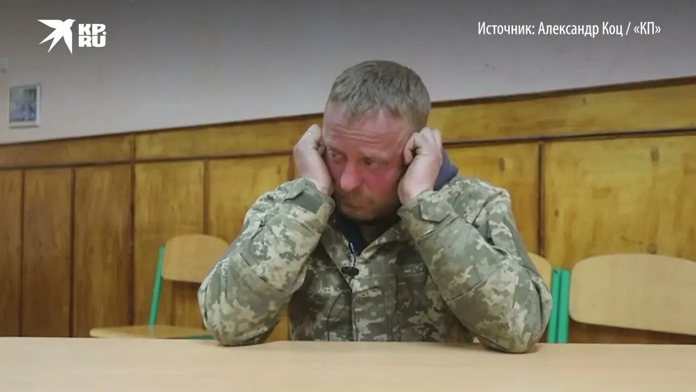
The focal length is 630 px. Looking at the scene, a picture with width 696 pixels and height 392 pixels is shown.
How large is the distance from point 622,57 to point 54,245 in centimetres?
306

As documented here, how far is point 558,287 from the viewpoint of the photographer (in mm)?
2055

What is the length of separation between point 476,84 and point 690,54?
704 mm

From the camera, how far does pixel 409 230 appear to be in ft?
3.62

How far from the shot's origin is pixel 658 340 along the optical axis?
195cm

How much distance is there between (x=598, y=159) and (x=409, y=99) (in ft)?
3.77

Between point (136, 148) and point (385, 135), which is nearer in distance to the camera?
point (385, 135)

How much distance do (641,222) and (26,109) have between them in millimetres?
3321

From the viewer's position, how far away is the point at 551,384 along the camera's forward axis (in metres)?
0.77

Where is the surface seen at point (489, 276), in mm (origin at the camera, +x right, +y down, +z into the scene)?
(232, 132, 1033)

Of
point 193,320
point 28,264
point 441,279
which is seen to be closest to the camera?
point 441,279

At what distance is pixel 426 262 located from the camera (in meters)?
1.08

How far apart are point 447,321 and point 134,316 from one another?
95.5 inches

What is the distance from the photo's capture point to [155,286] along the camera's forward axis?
9.45 ft

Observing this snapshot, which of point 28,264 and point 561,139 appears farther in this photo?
point 28,264

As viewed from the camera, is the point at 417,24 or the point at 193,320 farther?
the point at 193,320

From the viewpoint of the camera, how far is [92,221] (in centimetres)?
341

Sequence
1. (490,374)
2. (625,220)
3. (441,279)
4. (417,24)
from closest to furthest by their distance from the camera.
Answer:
(490,374), (441,279), (625,220), (417,24)

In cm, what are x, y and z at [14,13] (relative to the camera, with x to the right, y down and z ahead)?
(-197, -108, 371)

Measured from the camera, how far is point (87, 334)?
346cm

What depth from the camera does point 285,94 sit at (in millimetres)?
2777

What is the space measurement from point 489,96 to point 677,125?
24.8 inches

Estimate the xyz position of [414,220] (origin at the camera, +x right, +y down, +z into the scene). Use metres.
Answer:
(0.11, 0.04, 1.09)
